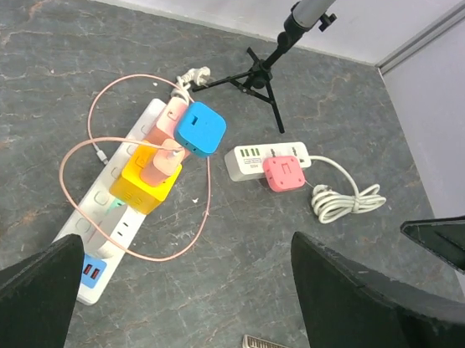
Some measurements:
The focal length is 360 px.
How far the fingers are from the long strip at (106, 204) (centimeters)? Return JSON.
=> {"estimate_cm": 31.9}
